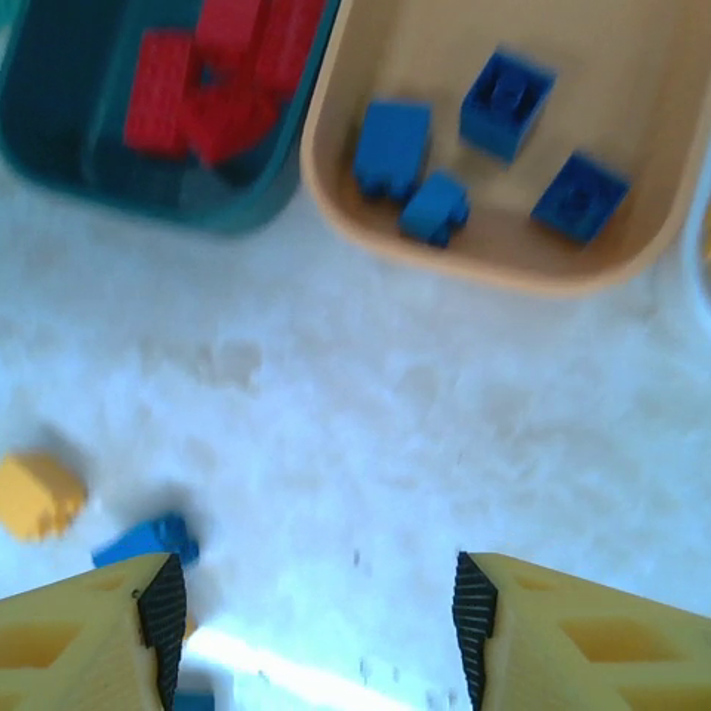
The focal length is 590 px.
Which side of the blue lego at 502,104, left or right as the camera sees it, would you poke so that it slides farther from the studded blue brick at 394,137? left
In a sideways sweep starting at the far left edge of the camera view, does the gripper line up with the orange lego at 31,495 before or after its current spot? before
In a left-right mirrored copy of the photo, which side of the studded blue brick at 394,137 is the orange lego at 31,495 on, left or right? right
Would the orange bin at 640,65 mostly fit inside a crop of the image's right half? yes
